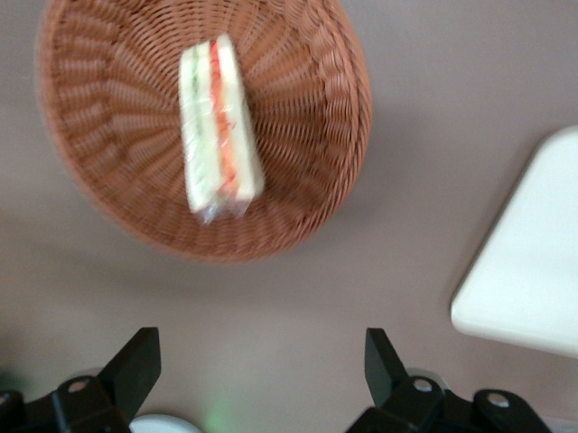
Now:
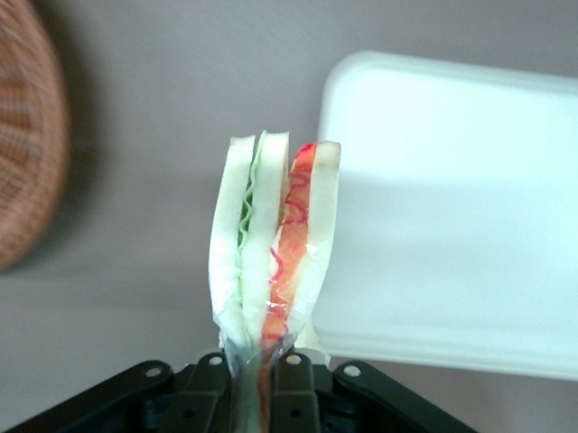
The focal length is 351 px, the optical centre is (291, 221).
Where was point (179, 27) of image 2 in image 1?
[437, 86]
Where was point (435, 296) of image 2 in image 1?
[559, 299]
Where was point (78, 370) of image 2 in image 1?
[274, 319]
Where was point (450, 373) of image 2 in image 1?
[548, 351]
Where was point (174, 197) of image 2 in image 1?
[390, 209]
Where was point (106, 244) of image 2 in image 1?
[326, 236]
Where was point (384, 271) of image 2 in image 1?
[528, 277]
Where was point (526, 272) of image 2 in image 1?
out of view
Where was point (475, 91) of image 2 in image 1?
out of view
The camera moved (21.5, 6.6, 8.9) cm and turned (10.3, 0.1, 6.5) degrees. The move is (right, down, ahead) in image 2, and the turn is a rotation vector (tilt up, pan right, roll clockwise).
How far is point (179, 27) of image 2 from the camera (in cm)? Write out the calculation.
Match in image 1: (437, 86)
Lens distortion: small
With the camera's turn undone = (437, 86) rotated by (-10.3, -0.1, -6.5) degrees = (417, 140)
Parallax in x = 417 - 179 = 238 px
Pixels from centre = 417 - 291 = 126 px
Depth = (focal length · move right - pixels from centre · move ahead) / parallax = (351 · 21.5 - 126 · 8.9) / 238 = (7546.5 - 1121.4) / 238 = 6425.1 / 238 = 27.0 cm
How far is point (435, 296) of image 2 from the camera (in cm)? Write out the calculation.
Match in image 1: (559, 299)
Lens distortion: small
With the camera's turn undone = (559, 299) rotated by (-10.3, -0.1, -6.5) degrees = (583, 335)
Parallax in x = 583 - 435 = 148 px
Pixels from centre = 583 - 291 = 292 px
Depth = (focal length · move right - pixels from centre · move ahead) / parallax = (351 · 21.5 - 292 · 8.9) / 148 = (7546.5 - 2598.8) / 148 = 4947.7 / 148 = 33.4 cm
